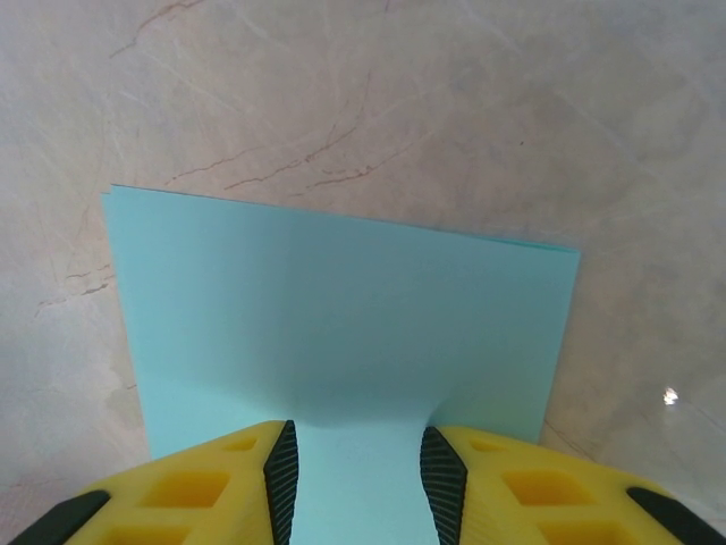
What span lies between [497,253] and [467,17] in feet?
0.116

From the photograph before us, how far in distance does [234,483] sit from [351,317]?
3.5cm

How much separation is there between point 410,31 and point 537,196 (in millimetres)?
31

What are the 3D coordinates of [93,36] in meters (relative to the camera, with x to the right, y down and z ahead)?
(-0.050, -0.045, 0.084)

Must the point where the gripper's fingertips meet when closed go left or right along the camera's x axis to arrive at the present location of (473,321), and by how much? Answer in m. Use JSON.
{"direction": "right", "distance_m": 0.019}

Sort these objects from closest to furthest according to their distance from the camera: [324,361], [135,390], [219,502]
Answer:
[219,502]
[324,361]
[135,390]

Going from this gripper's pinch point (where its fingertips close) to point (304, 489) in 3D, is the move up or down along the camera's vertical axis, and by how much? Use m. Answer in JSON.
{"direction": "down", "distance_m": 0.017}

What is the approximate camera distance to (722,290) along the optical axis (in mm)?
64

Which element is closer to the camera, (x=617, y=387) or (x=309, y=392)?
(x=617, y=387)

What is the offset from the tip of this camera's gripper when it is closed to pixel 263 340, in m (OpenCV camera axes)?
(-0.022, -0.021, 0.003)

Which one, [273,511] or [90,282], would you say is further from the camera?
[90,282]

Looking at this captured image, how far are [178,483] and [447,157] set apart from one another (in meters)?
0.066

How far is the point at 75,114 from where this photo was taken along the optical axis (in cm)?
9.2

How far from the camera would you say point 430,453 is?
0.286ft

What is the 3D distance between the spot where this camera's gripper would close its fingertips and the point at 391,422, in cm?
0.7

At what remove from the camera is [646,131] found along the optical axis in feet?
0.198

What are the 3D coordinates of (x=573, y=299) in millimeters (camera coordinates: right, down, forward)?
(35, 4, 71)

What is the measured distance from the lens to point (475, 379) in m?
0.082

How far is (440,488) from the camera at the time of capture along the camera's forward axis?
0.084 m

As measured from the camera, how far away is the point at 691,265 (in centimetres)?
6.4

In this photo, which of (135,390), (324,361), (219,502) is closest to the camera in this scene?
(219,502)

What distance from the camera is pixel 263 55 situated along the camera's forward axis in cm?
7.4

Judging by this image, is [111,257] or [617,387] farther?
[111,257]

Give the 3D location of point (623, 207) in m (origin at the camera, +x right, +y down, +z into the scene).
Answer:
(0.039, -0.010, 0.065)

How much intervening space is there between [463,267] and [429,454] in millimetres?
39

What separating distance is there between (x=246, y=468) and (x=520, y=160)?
0.063 m

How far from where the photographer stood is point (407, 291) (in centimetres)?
8.1
